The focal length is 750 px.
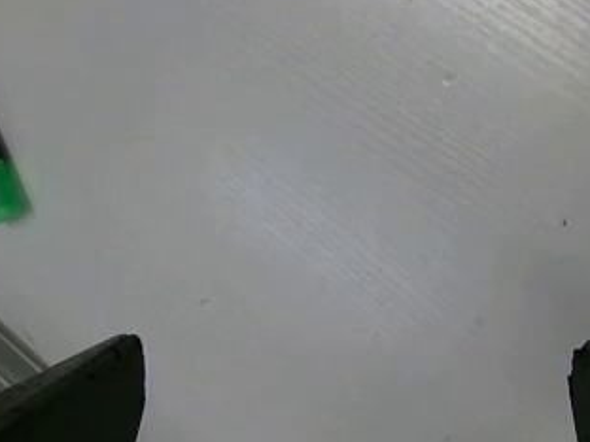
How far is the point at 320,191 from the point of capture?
1.162 ft

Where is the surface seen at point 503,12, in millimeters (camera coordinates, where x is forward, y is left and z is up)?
(298, -85, 85)

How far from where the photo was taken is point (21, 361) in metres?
0.482

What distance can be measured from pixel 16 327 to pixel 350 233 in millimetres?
243

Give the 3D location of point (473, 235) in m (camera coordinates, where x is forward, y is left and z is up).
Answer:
(0.320, -0.079, -0.006)

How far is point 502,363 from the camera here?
0.323m

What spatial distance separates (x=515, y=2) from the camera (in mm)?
295

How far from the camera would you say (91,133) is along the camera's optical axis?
1.368ft

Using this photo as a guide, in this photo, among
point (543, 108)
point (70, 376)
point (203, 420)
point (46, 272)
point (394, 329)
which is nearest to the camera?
point (70, 376)

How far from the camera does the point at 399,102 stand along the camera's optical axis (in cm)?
32.7

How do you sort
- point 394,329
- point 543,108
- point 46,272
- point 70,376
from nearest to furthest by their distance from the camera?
point 70,376
point 543,108
point 394,329
point 46,272

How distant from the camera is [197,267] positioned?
0.398 m

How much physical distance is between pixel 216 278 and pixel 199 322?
0.093ft

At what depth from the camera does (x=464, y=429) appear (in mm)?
338

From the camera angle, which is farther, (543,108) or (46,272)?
(46,272)

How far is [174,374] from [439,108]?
21.2 cm

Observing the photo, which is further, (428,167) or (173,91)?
(173,91)

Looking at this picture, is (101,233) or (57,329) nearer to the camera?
(101,233)

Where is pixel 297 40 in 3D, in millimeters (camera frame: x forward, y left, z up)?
(346, -2, 82)

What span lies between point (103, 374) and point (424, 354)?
0.232 m

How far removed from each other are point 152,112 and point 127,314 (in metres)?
0.115

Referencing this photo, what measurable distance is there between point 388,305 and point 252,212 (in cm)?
8.3

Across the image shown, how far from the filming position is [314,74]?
345 millimetres
